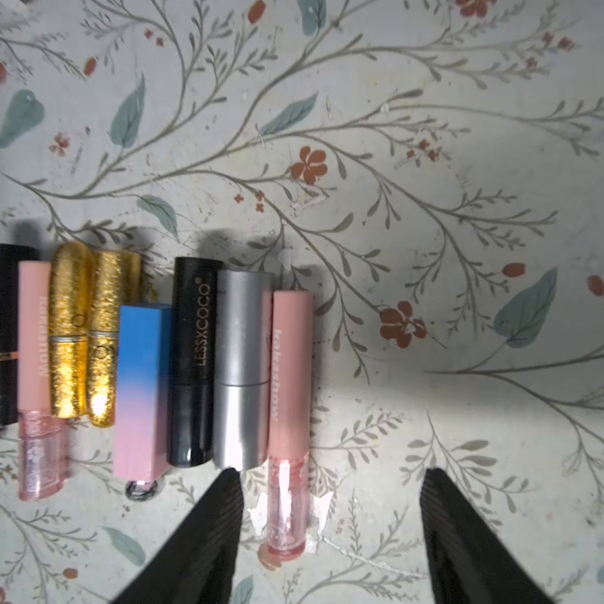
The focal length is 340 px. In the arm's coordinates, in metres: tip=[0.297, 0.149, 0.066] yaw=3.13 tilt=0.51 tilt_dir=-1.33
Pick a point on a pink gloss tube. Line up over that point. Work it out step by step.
Pink gloss tube: at (291, 397)
Going straight down, the gripper lands at: (355, 421)
Gap right in the image: about -0.025 m
Gap up in the image: about 0.013 m
Image right, in the arm's axes = (cos(yaw), sin(yaw)) = (cos(3.13), sin(3.13)) = (-1.000, 0.012)
Image up, in the arm's axes = (-sin(yaw), cos(yaw)) = (-0.012, -1.000)
Move = gap right * image right + gap up * image up = -0.025 * (-1.000, 0.012) + 0.013 * (-0.012, -1.000) = (0.025, -0.013) m
Goal = tip + move = (0.297, 0.149) + (0.025, -0.013) = (0.322, 0.136) m
Distance to move = sqrt(0.025^2 + (-0.013)^2) = 0.028 m
Lined up to begin with (within 0.02 m)? 0.028 >= 0.02, so no
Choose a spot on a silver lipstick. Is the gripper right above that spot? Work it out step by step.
Silver lipstick: at (242, 366)
Going straight down, the gripper lands at: (355, 421)
Gap right in the image: about -0.043 m
Gap up in the image: about 0.025 m
Image right, in the arm's axes = (cos(yaw), sin(yaw)) = (cos(3.13), sin(3.13)) = (-1.000, 0.012)
Image up, in the arm's axes = (-sin(yaw), cos(yaw)) = (-0.012, -1.000)
Move = gap right * image right + gap up * image up = -0.043 * (-1.000, 0.012) + 0.025 * (-0.012, -1.000) = (0.043, -0.026) m
Goal = tip + move = (0.297, 0.149) + (0.043, -0.026) = (0.340, 0.123) m
Distance to move = sqrt(0.043^2 + (-0.026)^2) = 0.050 m
Lined up (within 0.02 m)? 0.050 >= 0.02, so no
